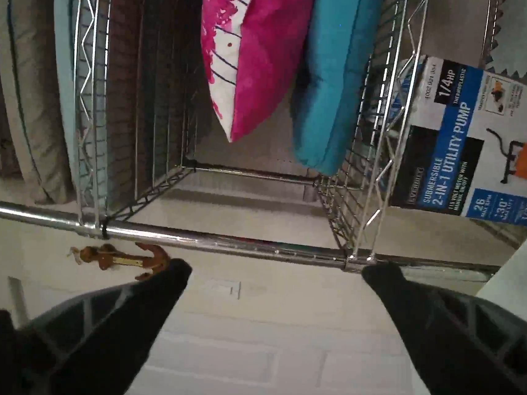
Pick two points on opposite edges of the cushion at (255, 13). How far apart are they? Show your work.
Physical size ~ 14.7 cm
Endpoints: (202, 1), (308, 25)
Size in pixels = sqrt((308 - 202)**2 + (25 - 1)**2) = 109 px
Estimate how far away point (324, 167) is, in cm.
48.2
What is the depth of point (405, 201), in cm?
40.5
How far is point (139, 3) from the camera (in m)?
0.42
